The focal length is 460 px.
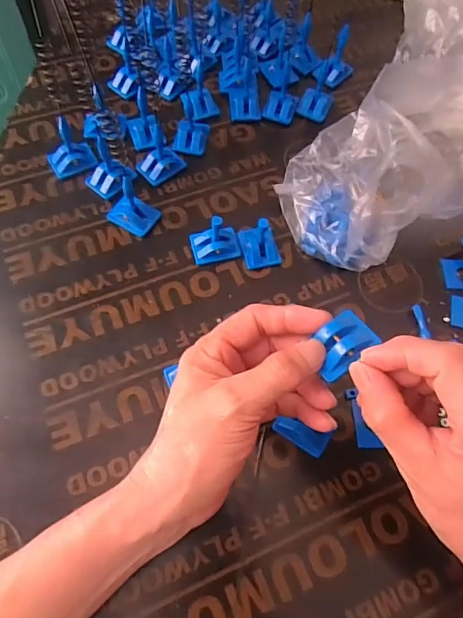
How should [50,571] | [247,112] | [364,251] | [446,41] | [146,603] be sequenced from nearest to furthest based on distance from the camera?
[50,571], [146,603], [364,251], [446,41], [247,112]

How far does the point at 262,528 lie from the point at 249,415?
131 millimetres

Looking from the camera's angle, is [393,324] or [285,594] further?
[393,324]

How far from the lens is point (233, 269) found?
1.435 feet

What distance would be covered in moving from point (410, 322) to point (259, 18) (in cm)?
42.7

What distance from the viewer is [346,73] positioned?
553 millimetres

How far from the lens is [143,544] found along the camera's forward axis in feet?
0.85

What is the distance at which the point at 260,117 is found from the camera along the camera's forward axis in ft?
1.72

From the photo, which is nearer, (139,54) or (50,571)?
(50,571)

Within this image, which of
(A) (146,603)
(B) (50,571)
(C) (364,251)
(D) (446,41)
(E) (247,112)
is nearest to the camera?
(B) (50,571)

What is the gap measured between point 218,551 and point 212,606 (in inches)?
1.36

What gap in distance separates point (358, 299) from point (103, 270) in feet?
0.79

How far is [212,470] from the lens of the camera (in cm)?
25.3

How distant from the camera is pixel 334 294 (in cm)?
42.9

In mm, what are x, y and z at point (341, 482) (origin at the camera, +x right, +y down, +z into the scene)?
(87, 137, 360)

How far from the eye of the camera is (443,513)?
0.26 metres

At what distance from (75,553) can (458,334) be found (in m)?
0.36

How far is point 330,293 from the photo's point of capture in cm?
42.9

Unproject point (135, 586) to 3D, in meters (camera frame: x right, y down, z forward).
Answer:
(-0.068, 0.196, 0.322)

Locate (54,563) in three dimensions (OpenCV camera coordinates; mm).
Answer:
(-95, 137, 246)

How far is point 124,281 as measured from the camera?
16.71 inches

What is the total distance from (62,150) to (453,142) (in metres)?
0.41
